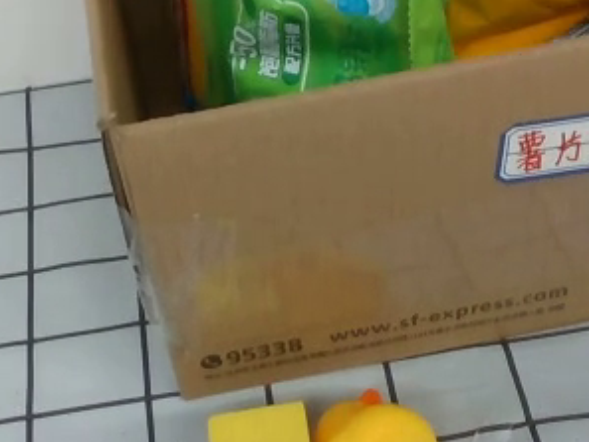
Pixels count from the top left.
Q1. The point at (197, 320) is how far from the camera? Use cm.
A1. roughly 43.2 cm

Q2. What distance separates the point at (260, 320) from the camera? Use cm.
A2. roughly 43.9 cm

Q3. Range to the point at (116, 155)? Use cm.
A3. roughly 36.9 cm

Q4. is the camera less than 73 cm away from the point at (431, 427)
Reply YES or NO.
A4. YES

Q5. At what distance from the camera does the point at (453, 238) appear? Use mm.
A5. roughly 424 mm

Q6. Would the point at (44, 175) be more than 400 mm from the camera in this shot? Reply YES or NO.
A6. YES

